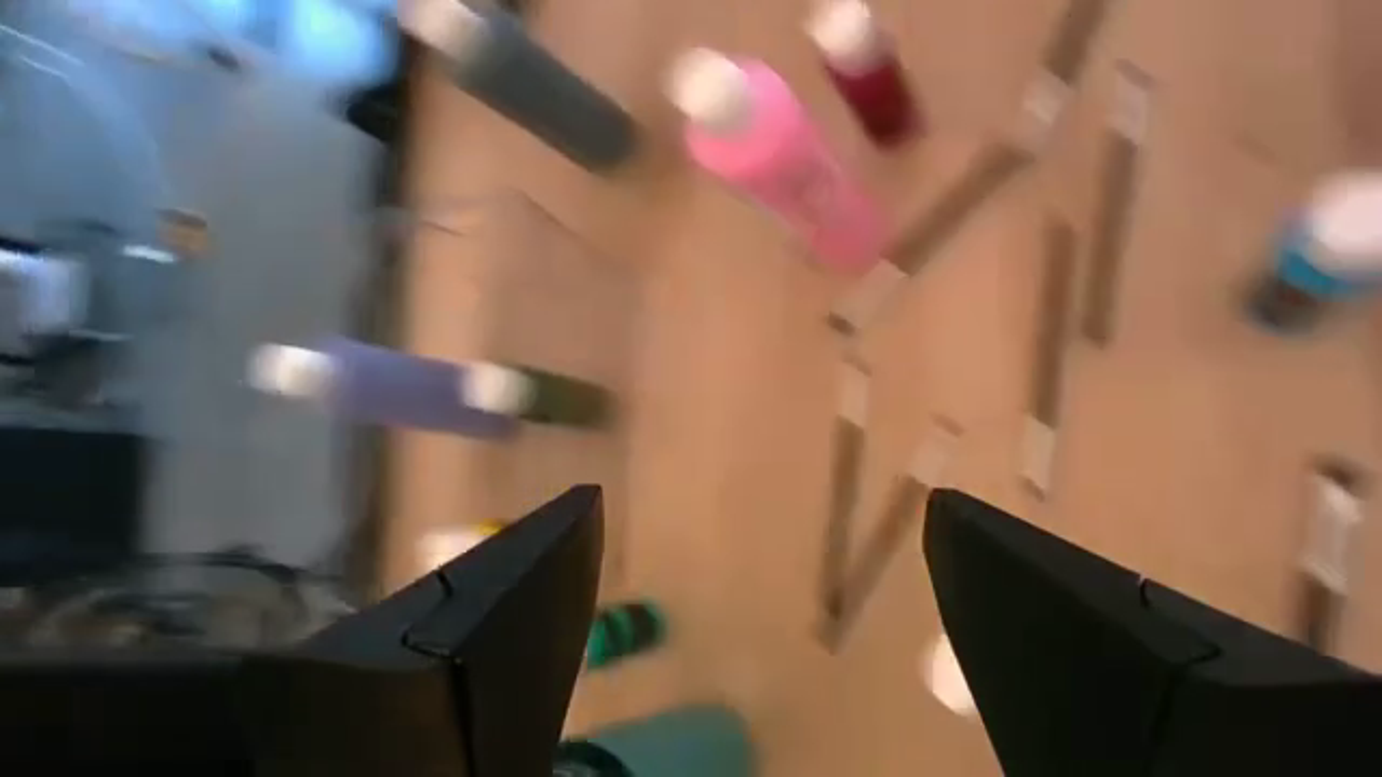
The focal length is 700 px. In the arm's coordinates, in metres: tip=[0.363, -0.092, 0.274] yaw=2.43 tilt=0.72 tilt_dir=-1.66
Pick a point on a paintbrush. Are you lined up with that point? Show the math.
Paintbrush: pixel (1059, 251)
Spot straight below the gripper: (972, 537)
Gap right in the picture ≈ 0.054 m
Gap up in the picture ≈ 0.142 m
Picture right, in the arm's axes = (cos(yaw), sin(yaw)) = (cos(2.43), sin(2.43)) = (-0.757, 0.653)
Picture up, in the arm's axes = (-sin(yaw), cos(yaw)) = (-0.653, -0.757)
Move = gap right · picture right + gap up · picture up = 0.054 · (-0.757, 0.653) + 0.142 · (-0.653, -0.757) = (-0.134, -0.072) m
Goal = tip + move = (0.363, -0.092) + (-0.134, -0.072) = (0.229, -0.164) m
Length of the move = √((-0.134)² + (-0.072)²) = 0.152 m
Lined up (within 0.02 m)? 0.152 ≥ 0.02, so no
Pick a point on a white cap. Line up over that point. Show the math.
White cap: pixel (707, 85)
Spot straight below the gripper: (972, 537)
Gap right in the picture ≈ -0.066 m
Gap up in the picture ≈ 0.174 m
Picture right, in the arm's axes = (cos(yaw), sin(yaw)) = (cos(2.43), sin(2.43)) = (-0.757, 0.653)
Picture up, in the arm's axes = (-sin(yaw), cos(yaw)) = (-0.653, -0.757)
Move = gap right · picture right + gap up · picture up = -0.066 · (-0.757, 0.653) + 0.174 · (-0.653, -0.757) = (-0.064, -0.175) m
Goal = tip + move = (0.363, -0.092) + (-0.064, -0.175) = (0.299, -0.267) m
Length of the move = √((-0.064)² + (-0.175)²) = 0.186 m
Already lined up (within 0.02 m)? 0.186 ≥ 0.02, so no
